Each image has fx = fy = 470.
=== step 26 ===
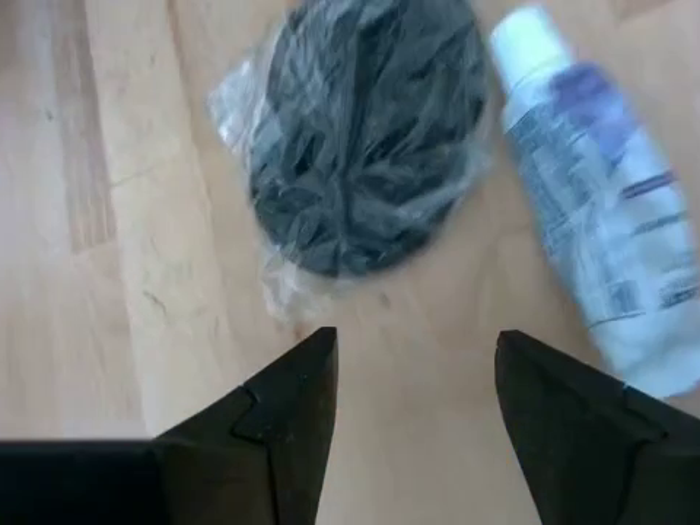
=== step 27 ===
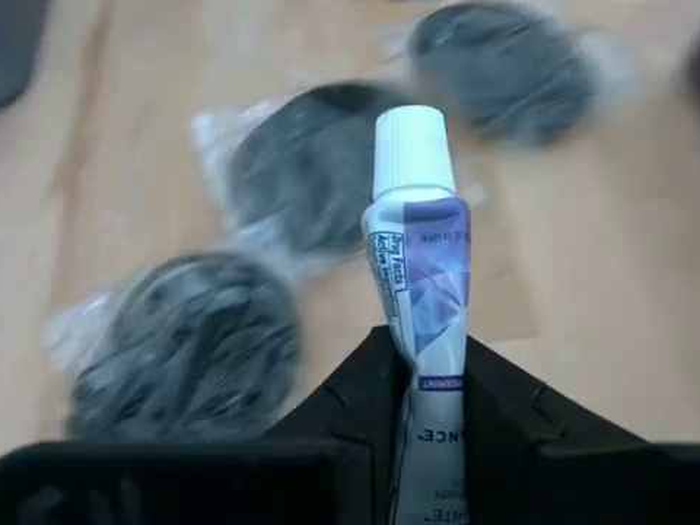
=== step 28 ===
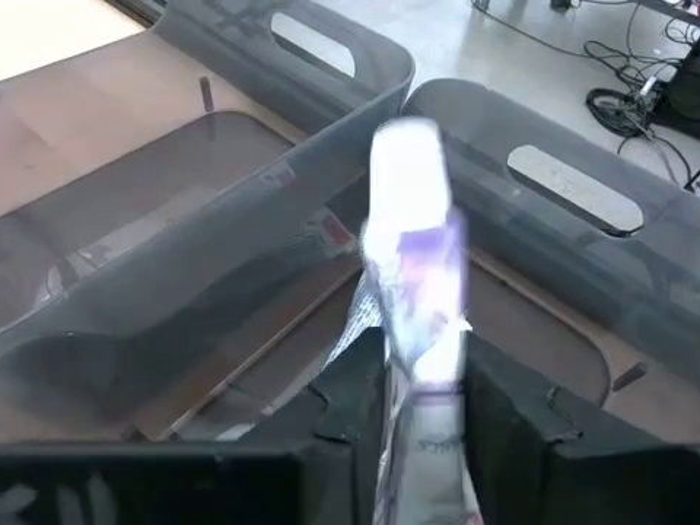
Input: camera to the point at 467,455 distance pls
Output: Roughly 8.6 cm from the viewpoint.
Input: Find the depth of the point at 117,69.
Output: Approximately 23.1 cm.
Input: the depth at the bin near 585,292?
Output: Approximately 21.0 cm.
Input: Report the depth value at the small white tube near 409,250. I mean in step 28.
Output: 8.5 cm or so.
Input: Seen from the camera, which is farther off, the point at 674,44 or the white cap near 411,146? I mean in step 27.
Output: The point at 674,44 is farther.
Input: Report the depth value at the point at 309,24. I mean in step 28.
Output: It's 22.7 cm away.
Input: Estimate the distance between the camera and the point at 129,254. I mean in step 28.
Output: Close to 11.9 cm.
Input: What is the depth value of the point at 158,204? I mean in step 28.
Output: About 23.9 cm from the camera.
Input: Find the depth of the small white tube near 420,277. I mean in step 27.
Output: Somewhere near 8.5 cm.
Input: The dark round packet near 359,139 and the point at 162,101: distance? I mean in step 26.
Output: Estimated: 9.9 cm.
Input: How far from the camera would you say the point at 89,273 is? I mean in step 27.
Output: 19.3 cm or so.
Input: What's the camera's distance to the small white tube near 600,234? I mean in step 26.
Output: 11.0 cm, roughly.
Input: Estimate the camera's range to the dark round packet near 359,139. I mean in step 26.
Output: The camera is 14.4 cm from the dark round packet near 359,139.
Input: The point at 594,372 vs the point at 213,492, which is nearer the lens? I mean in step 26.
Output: The point at 213,492 is the nearer one.
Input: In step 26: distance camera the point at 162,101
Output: Somewhere near 19.6 cm.
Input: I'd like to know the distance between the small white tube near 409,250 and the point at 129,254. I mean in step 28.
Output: Roughly 7.4 cm.
